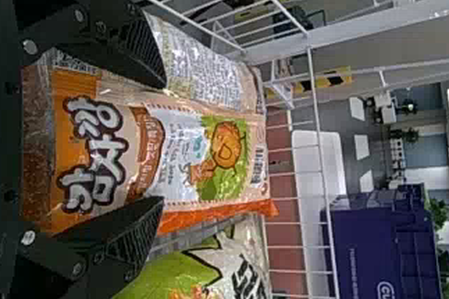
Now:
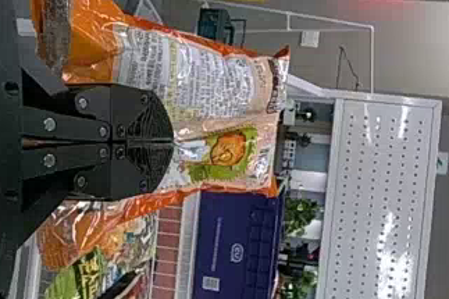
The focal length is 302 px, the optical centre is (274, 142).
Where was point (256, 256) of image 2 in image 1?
[416, 296]
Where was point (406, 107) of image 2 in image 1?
out of view
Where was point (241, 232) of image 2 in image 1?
[385, 266]
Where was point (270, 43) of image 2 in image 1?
hidden
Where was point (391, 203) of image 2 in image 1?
out of view
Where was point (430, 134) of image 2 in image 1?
out of view
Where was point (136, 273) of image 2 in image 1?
out of view
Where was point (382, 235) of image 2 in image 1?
out of view
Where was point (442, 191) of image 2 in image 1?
out of view
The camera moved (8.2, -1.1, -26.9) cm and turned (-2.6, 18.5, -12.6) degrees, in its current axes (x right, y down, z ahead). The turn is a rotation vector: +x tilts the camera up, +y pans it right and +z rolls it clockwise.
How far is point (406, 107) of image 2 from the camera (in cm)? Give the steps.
Match in image 1: out of view, so can't triangulate
Estimated depth ≈ 54.7 cm
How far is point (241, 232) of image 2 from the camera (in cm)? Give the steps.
Match in image 1: (385, 266)
Lens distortion: small
Corrected for the turn = (385, 266) rotated by (2.6, -18.5, 12.6) degrees = (257, 254)
Shift in y = 254 - 232 = 22 px
Pixels from centre = 254 - 142 = 112 px
Depth = (focal length × move down - pixels from centre × move ahead) / shift = (302 × (-1.1) - 112 × (-26.9)) / 22 = (-332.2 - (-3012.8)) / 22 = 2680.6 / 22 = 121.8 cm
